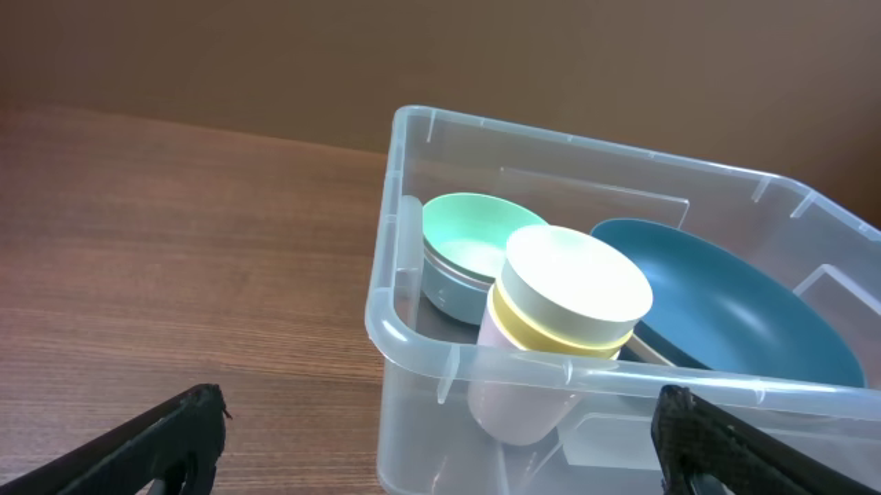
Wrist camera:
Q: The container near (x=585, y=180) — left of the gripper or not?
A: no
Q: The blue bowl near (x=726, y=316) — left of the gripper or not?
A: no
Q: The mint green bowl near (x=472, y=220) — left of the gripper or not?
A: no
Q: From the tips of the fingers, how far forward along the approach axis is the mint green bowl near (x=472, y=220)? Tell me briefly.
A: About 30.4 cm along the axis.
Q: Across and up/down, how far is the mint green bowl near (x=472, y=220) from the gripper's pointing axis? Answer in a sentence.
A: It's 2.8 cm to the right and 8.4 cm down in the gripper's frame.
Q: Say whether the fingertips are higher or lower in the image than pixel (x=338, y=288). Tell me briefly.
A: In the image, the fingertips appear lower than pixel (x=338, y=288).
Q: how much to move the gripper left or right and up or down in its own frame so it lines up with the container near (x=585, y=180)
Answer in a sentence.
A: Aligning the claw with the container near (x=585, y=180) in the gripper's frame takes 13.1 cm to the right and 5.2 cm down.
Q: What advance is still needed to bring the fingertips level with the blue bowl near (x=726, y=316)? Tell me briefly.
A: 25.4 cm more.
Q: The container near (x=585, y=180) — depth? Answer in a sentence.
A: It's roughly 40.6 cm from the lens.
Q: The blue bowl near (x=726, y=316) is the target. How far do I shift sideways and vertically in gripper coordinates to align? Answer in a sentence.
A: The sideways and vertical offset from the gripper's axis to the blue bowl near (x=726, y=316) is 25.1 cm to the right and 15.4 cm down.
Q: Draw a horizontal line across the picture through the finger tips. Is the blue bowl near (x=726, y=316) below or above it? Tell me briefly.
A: In the picture, the blue bowl near (x=726, y=316) is above the finger tips.
